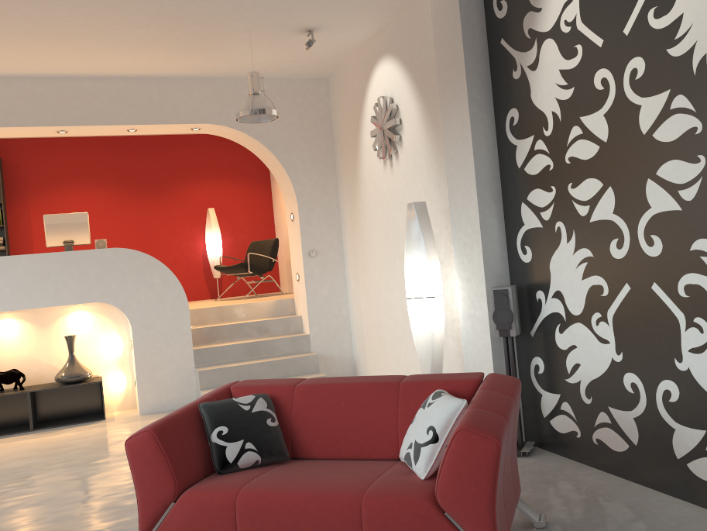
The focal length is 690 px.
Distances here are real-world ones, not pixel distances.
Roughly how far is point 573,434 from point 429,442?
166 centimetres

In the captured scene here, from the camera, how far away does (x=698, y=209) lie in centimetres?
330

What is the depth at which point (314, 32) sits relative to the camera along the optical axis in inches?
247

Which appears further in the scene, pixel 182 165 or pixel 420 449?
pixel 182 165

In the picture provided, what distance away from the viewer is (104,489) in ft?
15.2

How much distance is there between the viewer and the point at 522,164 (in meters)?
4.57

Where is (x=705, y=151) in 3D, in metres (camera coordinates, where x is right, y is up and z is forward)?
(1.65, 0.53, 3.24)

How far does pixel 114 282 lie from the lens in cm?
701

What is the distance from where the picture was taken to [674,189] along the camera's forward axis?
11.2 ft

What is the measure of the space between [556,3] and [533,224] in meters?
1.36

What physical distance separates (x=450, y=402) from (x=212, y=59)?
16.1 feet

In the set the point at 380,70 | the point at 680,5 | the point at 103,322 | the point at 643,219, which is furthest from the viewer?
the point at 103,322

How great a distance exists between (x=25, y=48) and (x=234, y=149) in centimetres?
467

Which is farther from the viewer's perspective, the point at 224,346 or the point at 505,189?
the point at 224,346

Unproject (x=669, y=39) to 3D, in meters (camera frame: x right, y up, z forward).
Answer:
(1.54, 1.10, 3.36)

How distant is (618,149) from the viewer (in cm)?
375

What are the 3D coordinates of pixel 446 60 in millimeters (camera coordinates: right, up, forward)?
(674, 1483, 4974)

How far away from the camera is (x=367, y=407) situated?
3566mm

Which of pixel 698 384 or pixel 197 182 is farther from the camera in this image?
pixel 197 182

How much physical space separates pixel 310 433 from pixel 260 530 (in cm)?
69

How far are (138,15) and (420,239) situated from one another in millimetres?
2895

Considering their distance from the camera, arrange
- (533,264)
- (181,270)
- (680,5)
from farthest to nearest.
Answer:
(181,270) → (533,264) → (680,5)

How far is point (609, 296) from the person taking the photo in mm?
3925
